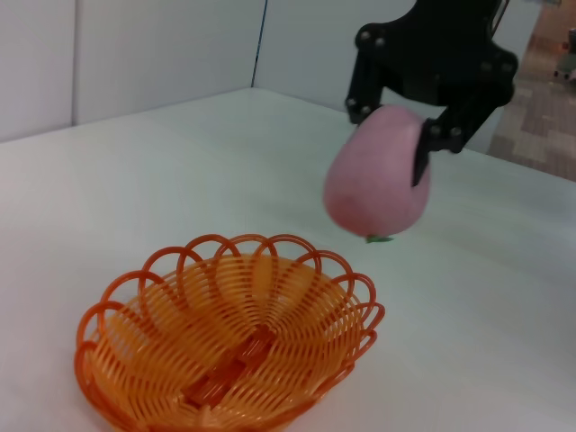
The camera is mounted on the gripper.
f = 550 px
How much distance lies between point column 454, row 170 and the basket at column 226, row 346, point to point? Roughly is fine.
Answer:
46 cm
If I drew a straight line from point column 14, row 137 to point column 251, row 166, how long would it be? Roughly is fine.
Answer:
22 cm
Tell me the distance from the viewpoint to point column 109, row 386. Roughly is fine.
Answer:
23 cm
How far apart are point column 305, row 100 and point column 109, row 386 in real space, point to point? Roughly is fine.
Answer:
66 cm
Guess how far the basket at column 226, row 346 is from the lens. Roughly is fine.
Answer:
29 cm
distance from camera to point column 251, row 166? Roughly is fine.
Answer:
55 cm
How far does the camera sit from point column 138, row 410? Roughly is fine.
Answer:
24 cm
